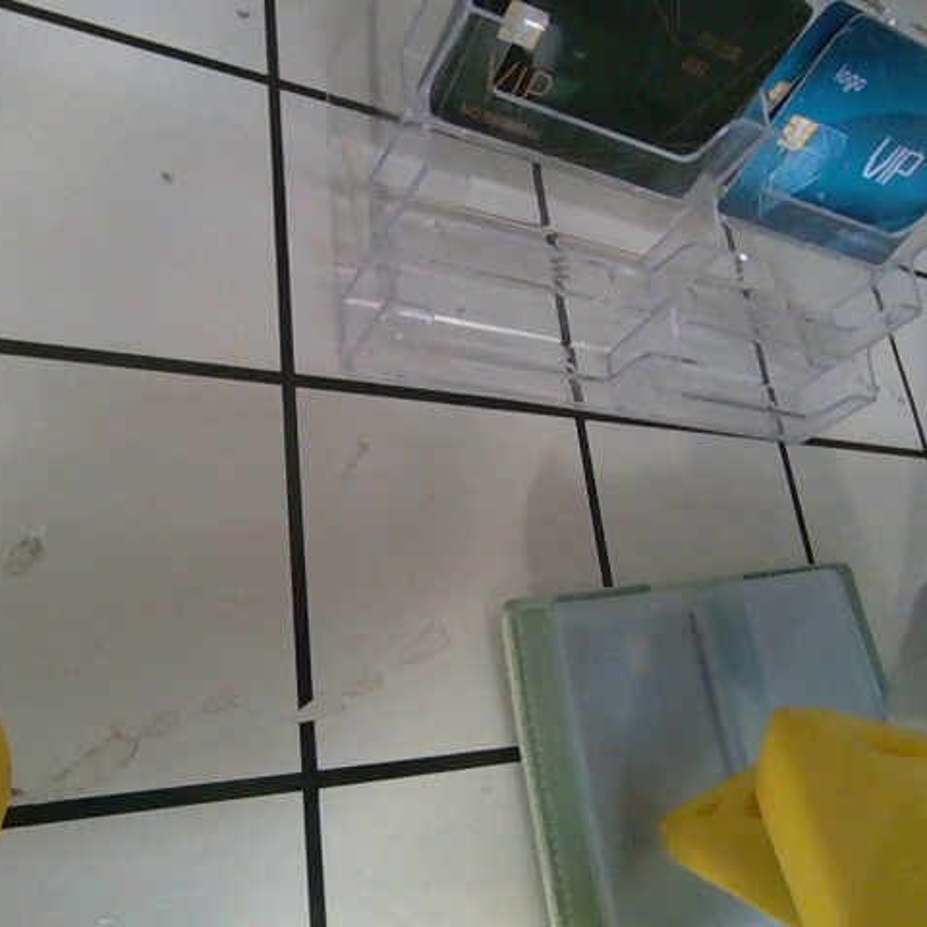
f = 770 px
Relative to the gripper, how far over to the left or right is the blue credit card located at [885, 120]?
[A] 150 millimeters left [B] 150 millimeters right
B
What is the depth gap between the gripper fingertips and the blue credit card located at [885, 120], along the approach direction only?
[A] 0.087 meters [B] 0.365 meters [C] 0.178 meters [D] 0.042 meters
C
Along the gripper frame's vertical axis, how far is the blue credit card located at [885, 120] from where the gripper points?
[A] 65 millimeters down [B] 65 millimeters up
B
